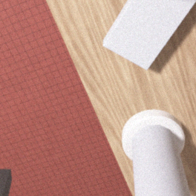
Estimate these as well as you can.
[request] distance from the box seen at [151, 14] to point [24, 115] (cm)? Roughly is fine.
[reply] 93 centimeters.
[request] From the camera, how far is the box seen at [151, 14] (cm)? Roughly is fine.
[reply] 46 centimeters.
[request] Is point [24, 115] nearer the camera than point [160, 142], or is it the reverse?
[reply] Point [160, 142].
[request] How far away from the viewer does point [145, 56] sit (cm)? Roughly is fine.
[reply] 49 centimeters.
